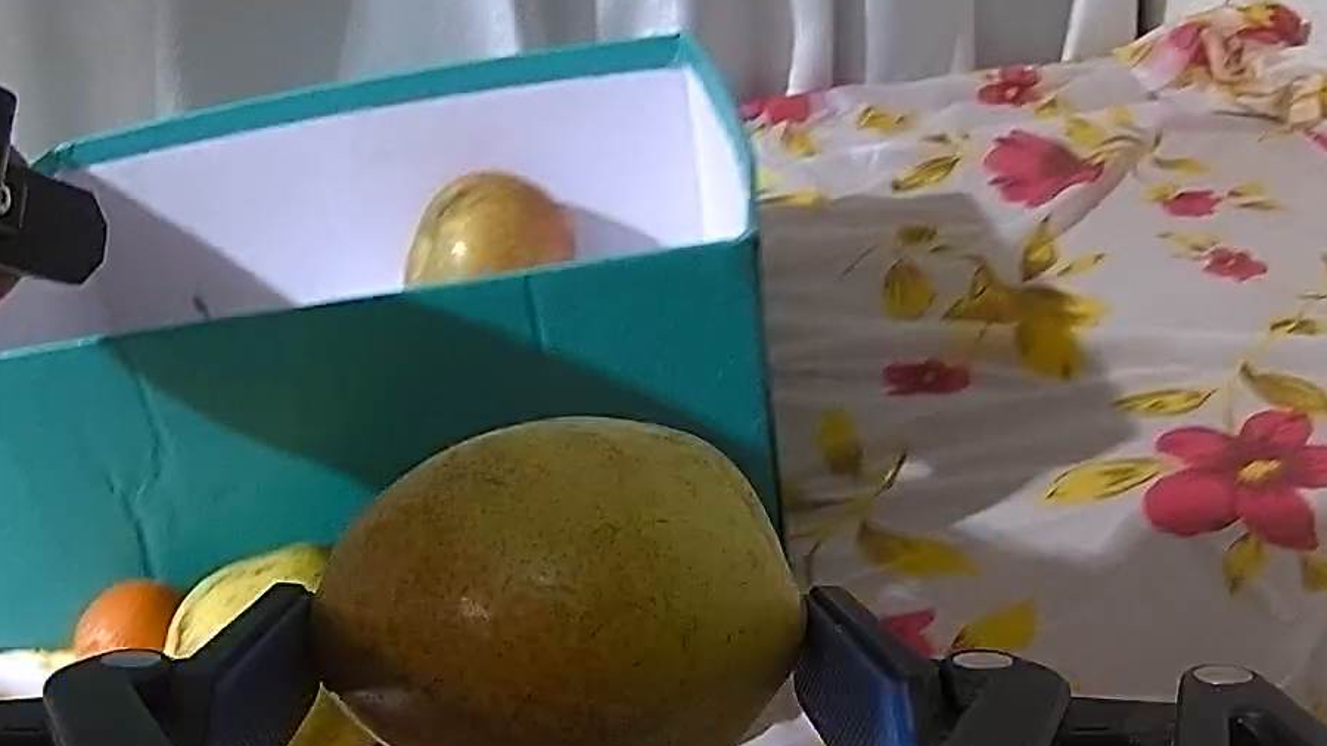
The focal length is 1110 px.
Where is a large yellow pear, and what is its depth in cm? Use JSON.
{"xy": [566, 611], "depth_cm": 11.1}
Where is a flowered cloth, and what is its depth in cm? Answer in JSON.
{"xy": [1165, 357], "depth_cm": 36.2}
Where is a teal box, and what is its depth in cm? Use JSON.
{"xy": [246, 370], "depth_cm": 26.4}
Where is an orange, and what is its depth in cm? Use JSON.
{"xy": [133, 611], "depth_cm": 27.9}
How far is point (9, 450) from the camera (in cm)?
28.0
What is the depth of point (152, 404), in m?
0.270
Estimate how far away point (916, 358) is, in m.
0.387
